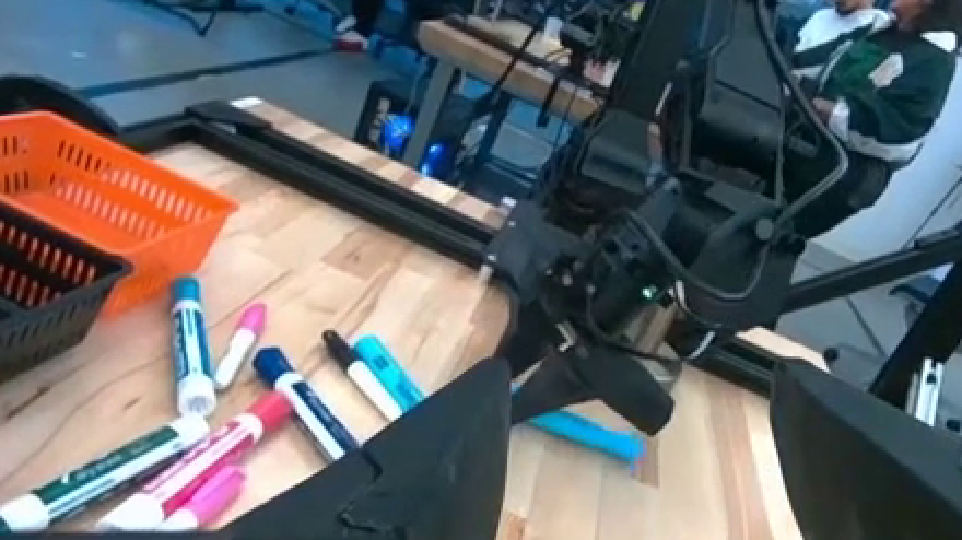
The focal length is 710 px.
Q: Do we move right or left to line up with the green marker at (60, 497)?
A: Left
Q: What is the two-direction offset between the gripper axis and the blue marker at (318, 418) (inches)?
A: 6.2 in to the left; 6.2 in down
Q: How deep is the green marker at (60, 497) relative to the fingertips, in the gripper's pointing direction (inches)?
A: Approx. 5.6 in
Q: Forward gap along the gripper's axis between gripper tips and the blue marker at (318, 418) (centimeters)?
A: Approx. 24.6 cm
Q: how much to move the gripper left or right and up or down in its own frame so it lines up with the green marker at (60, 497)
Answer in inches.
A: 8.9 in to the left; 5.2 in down
